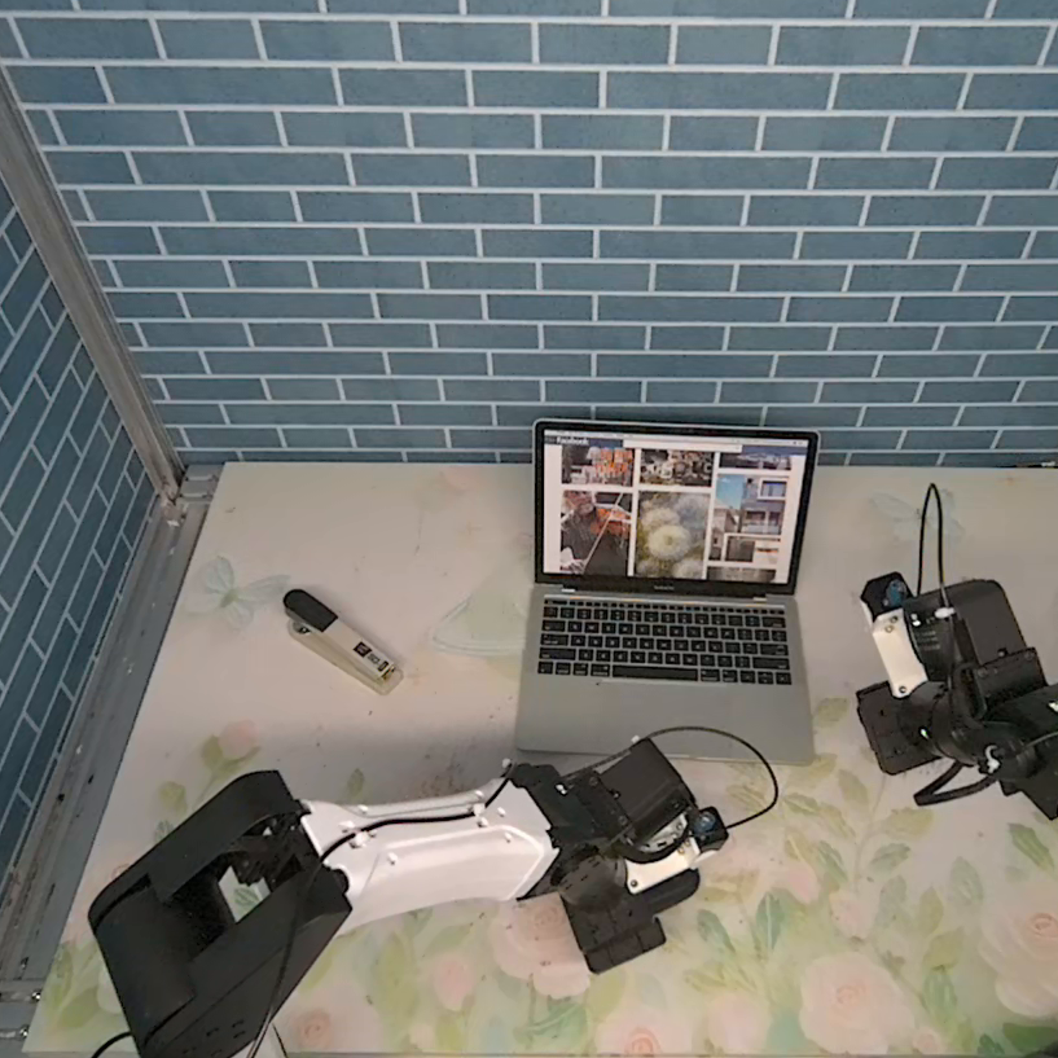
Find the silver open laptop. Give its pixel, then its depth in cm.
(712, 518), 104.7 cm
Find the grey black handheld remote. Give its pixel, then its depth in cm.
(311, 620), 102.3 cm
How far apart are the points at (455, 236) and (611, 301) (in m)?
0.185
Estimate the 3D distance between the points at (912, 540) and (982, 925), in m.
0.483
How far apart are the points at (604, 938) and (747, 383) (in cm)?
67.2
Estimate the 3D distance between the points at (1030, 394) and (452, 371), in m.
0.714
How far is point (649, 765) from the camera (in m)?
0.704
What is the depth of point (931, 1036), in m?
0.811
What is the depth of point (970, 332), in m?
1.105
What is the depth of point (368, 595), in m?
1.098
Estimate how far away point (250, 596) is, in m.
1.098
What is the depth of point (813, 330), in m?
1.102
